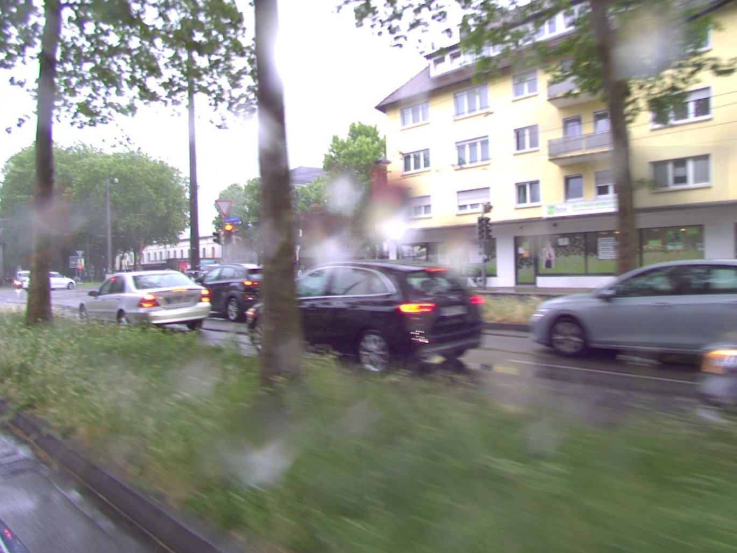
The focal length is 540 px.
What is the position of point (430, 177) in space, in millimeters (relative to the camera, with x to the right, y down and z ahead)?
(3733, -5752, 31666)

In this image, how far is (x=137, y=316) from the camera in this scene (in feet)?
38.4

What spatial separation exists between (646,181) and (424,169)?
44.1ft

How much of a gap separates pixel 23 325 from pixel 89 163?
74.5 m

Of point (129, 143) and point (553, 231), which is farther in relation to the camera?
point (553, 231)

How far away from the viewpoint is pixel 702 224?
20.9m

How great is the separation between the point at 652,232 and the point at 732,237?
6927 millimetres

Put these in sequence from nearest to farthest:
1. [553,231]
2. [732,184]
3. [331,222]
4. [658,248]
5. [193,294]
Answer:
[193,294] → [732,184] → [658,248] → [553,231] → [331,222]

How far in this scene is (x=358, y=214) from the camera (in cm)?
4315

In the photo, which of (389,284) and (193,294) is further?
(193,294)

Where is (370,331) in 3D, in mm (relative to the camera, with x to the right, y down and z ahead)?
(36, 723, 7340)

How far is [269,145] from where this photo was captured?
4.82m

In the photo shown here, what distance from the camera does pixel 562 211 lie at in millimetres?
24242

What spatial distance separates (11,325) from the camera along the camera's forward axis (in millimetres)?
10540

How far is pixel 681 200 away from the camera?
842 inches

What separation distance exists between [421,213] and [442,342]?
25693 mm

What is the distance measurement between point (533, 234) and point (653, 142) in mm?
6977

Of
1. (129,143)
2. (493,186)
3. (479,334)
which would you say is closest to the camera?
(479,334)

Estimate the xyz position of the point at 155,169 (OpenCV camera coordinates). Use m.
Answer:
(-29.86, -14.80, 78.90)

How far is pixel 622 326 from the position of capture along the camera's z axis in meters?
7.29

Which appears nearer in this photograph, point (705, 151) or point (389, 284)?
point (389, 284)

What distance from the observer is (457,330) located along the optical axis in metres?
7.24

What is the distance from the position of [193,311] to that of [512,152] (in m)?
20.3
